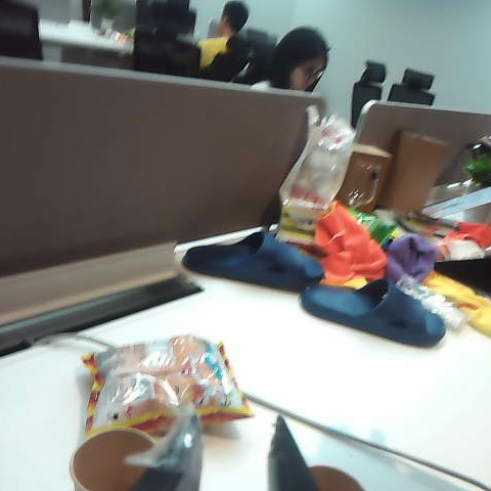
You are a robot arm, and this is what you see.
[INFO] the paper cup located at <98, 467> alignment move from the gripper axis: Left 0.161 meters, down 0.309 meters.
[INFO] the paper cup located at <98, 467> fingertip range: 0.407 meters.
